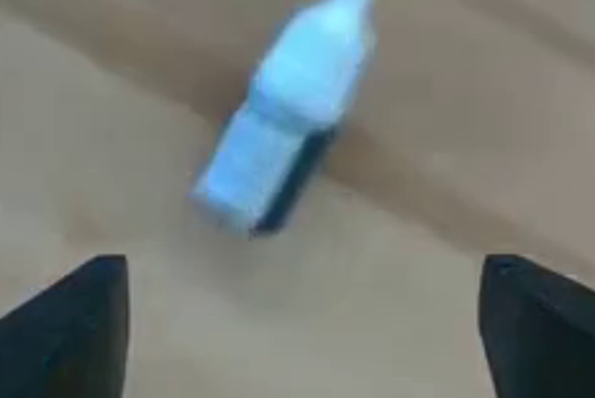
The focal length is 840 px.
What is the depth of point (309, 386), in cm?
18.1
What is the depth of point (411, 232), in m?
0.17
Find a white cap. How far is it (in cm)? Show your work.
Location: (314, 68)
Edges: (291, 24), (366, 67)
Apparent span = sqrt((366 - 291)^2 + (67 - 24)^2) = 86 px
True span: about 1.5 cm
Depth = focal length * true span / apparent span = 840 * 1.5 / 86 = 14.7 cm
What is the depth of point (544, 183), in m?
0.16
